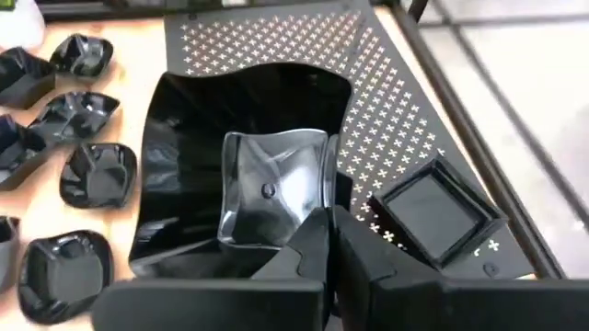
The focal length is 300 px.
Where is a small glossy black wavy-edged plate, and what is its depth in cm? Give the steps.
Position in the image: (28, 73)
Endpoints: (27, 52), (27, 108)
Size in pixels = 108 - 52 = 56 px
Actual size: about 8.2 cm
Distance from the camera = focal length * actual size / size in pixels = 300 * 8.2 / 56 = 43.9 cm
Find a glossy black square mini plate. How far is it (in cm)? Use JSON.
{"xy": [436, 211], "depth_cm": 21.7}
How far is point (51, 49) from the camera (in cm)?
47.0
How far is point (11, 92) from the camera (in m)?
0.40
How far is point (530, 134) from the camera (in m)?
1.54
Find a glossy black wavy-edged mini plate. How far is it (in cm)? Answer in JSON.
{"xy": [66, 275], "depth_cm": 29.5}
